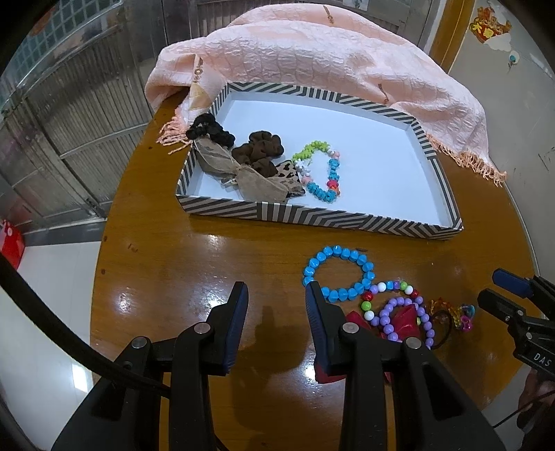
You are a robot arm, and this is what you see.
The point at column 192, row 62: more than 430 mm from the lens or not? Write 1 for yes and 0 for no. 0
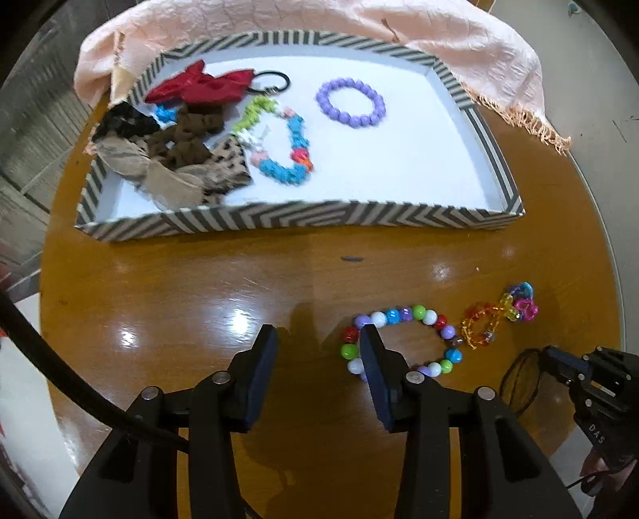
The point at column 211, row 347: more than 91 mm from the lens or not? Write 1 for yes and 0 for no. 1
